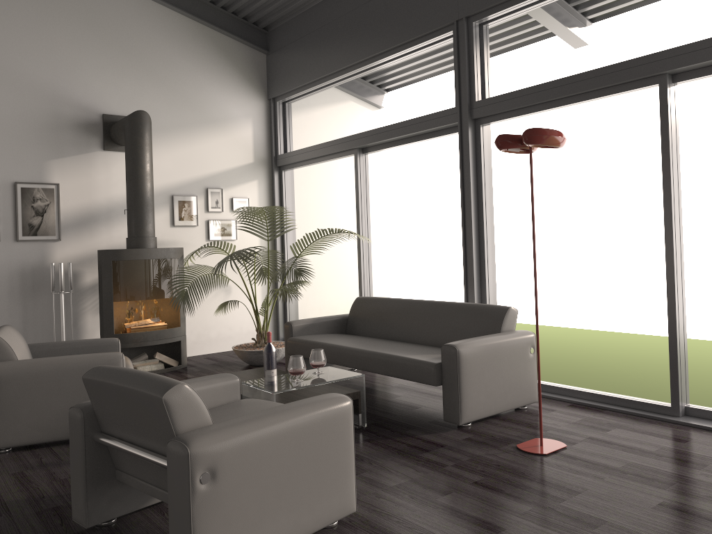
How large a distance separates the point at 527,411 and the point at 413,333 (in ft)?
3.75

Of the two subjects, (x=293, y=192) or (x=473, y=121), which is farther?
(x=293, y=192)

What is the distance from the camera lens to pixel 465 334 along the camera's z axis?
4.60 m

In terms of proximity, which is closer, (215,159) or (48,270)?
(48,270)

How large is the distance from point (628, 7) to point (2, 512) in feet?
21.1

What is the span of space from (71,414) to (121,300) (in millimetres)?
3431

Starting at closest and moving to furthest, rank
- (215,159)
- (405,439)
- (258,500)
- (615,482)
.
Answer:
(258,500) → (615,482) → (405,439) → (215,159)

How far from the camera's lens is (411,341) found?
16.5ft

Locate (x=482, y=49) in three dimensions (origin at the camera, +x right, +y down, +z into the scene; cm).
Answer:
(107, -164, 523)

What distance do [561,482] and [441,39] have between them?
3996mm

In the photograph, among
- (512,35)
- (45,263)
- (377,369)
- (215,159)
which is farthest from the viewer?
(215,159)

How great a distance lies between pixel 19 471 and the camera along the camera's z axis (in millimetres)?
3400

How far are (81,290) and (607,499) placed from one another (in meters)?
5.36

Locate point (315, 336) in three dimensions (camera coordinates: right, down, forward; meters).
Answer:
(-0.35, 0.81, 5.30)

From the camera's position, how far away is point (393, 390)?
198 inches

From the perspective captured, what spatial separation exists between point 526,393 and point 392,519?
1926mm

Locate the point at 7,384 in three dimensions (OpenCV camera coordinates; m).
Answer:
(-2.11, 0.85, 3.72)

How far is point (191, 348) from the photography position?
23.1 ft

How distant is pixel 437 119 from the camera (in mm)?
5486

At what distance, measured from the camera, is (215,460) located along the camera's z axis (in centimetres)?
212

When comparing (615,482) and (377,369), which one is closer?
(615,482)

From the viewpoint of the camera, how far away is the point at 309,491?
2.44 m

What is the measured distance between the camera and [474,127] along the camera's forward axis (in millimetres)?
5199
